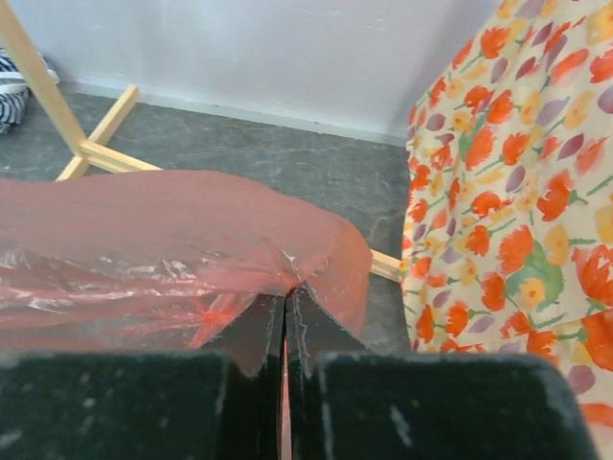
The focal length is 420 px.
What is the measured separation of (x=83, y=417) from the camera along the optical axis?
29 millimetres

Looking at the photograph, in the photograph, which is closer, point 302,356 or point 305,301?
point 302,356

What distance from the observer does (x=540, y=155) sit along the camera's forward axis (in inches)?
12.88

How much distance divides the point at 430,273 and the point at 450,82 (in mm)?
218

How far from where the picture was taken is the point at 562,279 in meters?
0.285

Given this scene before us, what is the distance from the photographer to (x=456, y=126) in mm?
480

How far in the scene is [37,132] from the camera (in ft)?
1.923

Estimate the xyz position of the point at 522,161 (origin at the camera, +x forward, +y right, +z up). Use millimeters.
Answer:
(354, 181, 58)

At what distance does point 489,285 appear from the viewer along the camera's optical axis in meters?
0.369

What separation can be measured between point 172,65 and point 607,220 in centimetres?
56.8

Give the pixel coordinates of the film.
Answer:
[106, 253]

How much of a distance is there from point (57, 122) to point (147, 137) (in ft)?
0.441

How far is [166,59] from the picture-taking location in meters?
0.595

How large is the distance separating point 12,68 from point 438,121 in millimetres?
587

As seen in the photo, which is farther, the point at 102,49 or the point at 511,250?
the point at 102,49

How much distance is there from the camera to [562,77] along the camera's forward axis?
0.312 meters

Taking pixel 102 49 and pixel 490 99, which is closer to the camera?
pixel 490 99

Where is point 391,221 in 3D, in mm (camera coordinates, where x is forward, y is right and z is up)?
(602, 121, 12)
